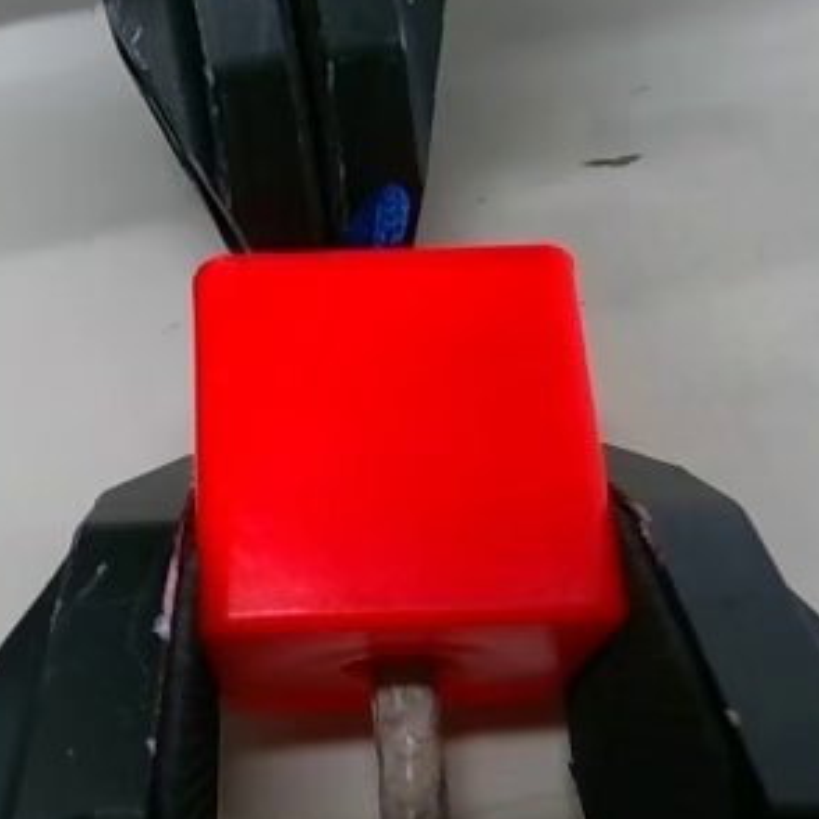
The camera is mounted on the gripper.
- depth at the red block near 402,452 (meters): 0.077
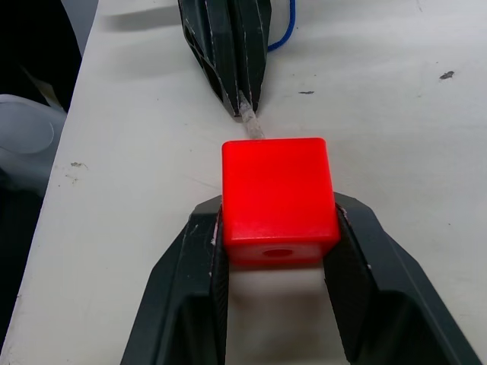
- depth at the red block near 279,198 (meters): 0.075
